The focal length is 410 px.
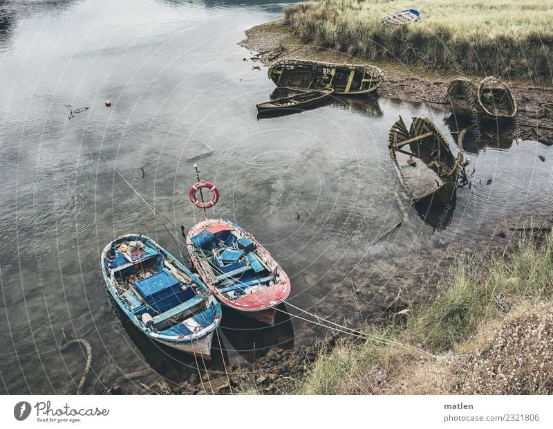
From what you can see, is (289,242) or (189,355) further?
(289,242)

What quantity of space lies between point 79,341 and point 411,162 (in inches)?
881

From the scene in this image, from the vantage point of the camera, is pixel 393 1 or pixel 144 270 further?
pixel 393 1

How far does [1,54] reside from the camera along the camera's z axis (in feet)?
152

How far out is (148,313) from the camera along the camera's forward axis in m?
16.3

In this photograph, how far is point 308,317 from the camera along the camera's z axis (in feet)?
58.3

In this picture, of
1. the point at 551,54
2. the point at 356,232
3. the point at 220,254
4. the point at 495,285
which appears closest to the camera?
the point at 495,285

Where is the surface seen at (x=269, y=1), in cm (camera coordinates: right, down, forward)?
(-118, -3835, 7369)

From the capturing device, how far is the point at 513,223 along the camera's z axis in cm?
2238

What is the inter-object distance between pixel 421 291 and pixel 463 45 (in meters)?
31.5

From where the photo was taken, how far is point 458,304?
1514cm

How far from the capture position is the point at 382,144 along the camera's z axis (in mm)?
30875

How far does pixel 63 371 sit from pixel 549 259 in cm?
1940

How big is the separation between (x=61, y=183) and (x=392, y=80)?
3122 cm

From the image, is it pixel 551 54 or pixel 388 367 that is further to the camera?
pixel 551 54

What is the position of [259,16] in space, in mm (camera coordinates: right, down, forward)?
(-2629, -30747, 63406)

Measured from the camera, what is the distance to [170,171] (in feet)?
92.2

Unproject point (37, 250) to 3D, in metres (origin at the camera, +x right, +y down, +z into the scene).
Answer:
(-12.92, 1.93, 22.09)

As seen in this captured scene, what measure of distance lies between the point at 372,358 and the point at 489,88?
91.0 ft

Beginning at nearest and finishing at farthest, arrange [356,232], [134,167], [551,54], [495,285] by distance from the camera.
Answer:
[495,285], [356,232], [134,167], [551,54]

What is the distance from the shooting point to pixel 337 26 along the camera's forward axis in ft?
154

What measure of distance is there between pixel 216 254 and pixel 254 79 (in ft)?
93.1

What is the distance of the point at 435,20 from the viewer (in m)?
43.5
